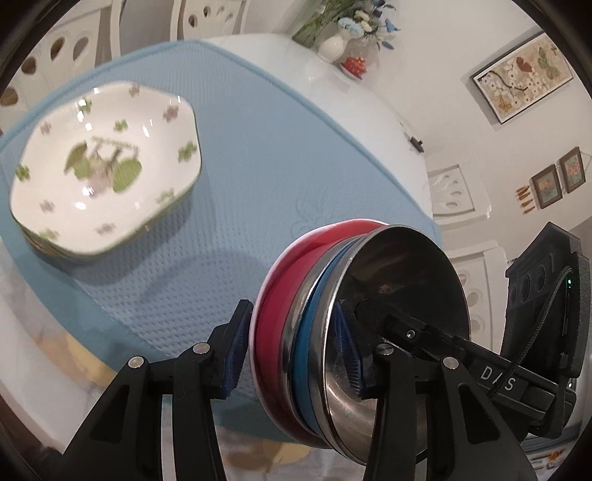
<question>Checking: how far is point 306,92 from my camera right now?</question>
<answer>I'd estimate 41.7 cm.</answer>
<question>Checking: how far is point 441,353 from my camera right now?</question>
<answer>I'd estimate 8.7 cm.</answer>
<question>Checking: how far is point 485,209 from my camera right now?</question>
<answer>I'd estimate 49.3 cm.</answer>
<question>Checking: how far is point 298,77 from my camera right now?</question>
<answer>I'd estimate 43.9 cm.</answer>
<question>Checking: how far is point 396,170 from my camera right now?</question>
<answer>I'd estimate 49.8 cm.</answer>
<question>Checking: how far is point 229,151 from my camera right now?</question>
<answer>I'd estimate 24.2 cm.</answer>
